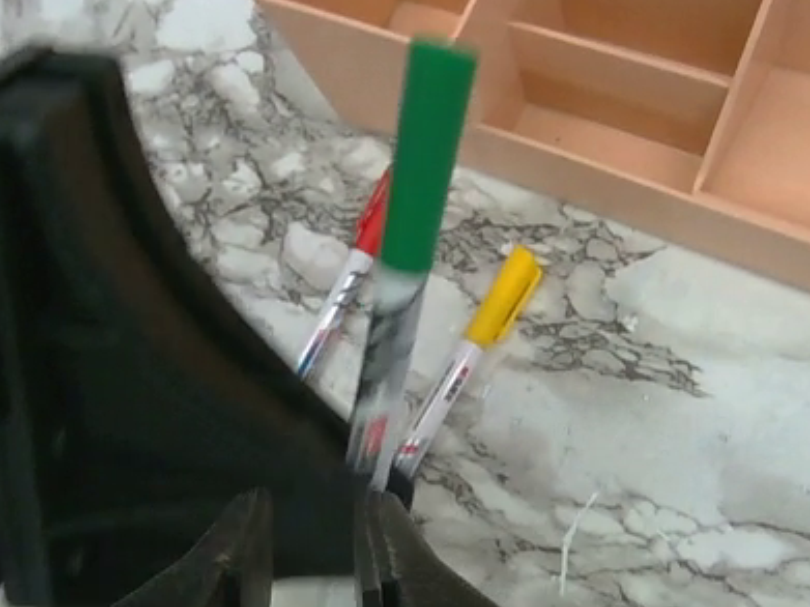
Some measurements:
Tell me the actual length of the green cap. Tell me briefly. close to 39 mm
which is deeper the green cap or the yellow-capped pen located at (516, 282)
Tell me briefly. The yellow-capped pen is deeper.
